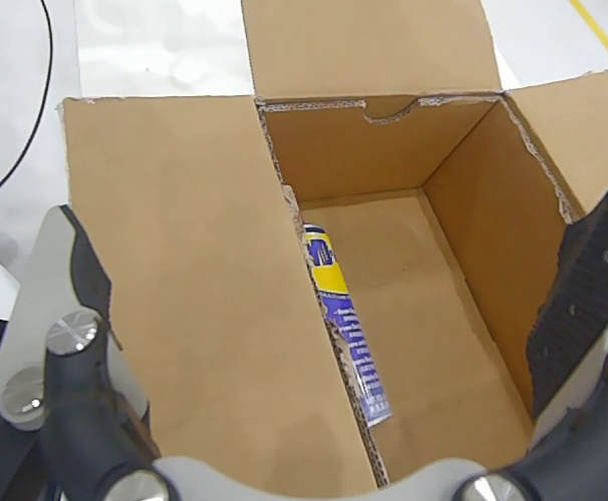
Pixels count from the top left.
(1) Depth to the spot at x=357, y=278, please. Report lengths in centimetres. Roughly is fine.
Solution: Approximately 46 centimetres.
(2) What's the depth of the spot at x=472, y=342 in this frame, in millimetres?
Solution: 466 millimetres.
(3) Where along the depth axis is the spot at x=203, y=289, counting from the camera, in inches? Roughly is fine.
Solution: That's 10 inches.
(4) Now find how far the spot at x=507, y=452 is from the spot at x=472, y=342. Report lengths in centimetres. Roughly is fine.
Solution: The distance is about 10 centimetres.
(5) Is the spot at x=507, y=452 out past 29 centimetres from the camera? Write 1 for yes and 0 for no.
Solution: 1
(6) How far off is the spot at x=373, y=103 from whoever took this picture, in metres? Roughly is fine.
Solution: It's roughly 0.36 metres from the lens.
